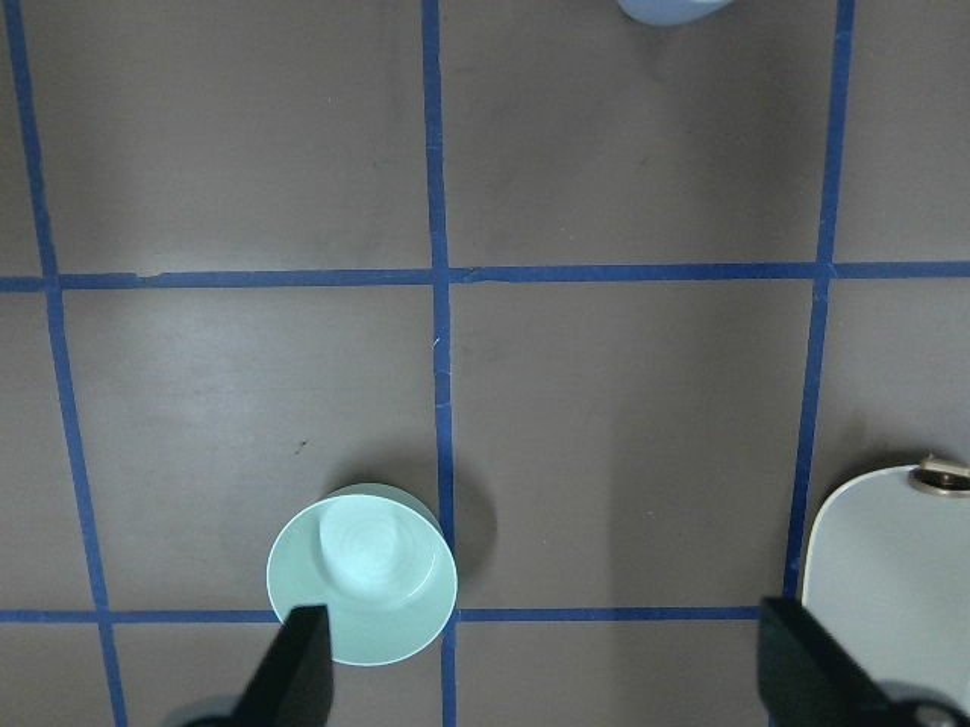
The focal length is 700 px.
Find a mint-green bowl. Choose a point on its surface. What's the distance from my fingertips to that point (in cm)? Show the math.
Where the fingertips would meet: pixel (540, 618), depth ≈ 16.0 cm
Mint-green bowl: pixel (366, 552), depth ≈ 49.1 cm
Forward = object depth − fingertip depth = 49.1 − 16.0 = 33.1 cm
Right of the fingertips ≈ -9.7 cm
Down from the fingertips ≈ 7.3 cm
Straight-line distance = √(forward² + right² + down²) = √(33.1² + (-9.7)² + 7.3²) = 35.3 cm
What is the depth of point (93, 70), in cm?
41.5
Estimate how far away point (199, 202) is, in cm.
43.5
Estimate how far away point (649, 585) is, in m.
0.50
